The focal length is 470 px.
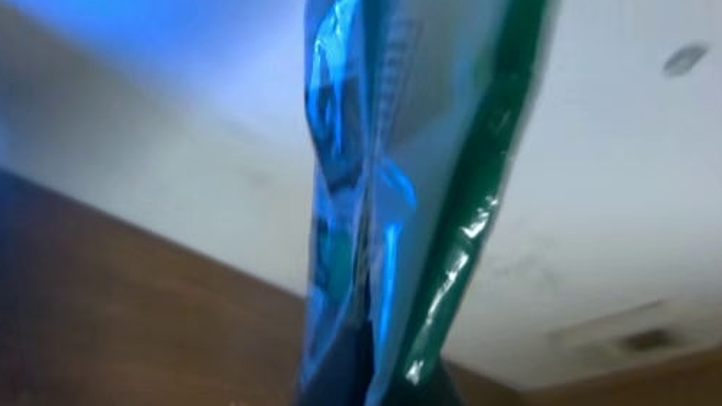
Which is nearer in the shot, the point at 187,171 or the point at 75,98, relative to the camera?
the point at 75,98

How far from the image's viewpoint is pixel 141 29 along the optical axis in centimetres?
21.2

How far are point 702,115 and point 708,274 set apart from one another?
0.24 meters

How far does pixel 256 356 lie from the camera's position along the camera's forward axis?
370mm

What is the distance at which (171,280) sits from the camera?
337 millimetres

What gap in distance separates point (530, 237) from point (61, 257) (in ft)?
1.06

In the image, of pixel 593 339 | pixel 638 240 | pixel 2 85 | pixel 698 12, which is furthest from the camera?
pixel 593 339

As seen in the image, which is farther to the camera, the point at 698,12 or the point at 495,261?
the point at 495,261

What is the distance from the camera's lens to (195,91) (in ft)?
0.80

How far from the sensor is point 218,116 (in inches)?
10.11

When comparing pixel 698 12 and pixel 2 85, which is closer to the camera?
pixel 698 12

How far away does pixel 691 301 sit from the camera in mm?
475

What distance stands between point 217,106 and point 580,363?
1.977ft

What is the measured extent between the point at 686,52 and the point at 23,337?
0.37m

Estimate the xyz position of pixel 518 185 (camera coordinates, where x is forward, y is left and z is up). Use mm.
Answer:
(307, -106, 12)

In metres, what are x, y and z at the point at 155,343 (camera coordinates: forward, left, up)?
(0.310, 0.133, -0.091)

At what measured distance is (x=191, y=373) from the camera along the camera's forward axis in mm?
322

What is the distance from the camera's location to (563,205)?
1.073ft

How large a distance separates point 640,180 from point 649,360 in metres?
0.46

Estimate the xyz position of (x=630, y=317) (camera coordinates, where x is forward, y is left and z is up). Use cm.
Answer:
(50.7, -29.8, -12.7)

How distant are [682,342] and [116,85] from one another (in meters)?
0.68

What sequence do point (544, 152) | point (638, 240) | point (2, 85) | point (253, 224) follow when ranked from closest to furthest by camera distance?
point (2, 85)
point (544, 152)
point (253, 224)
point (638, 240)

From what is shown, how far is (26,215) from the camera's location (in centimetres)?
27.8
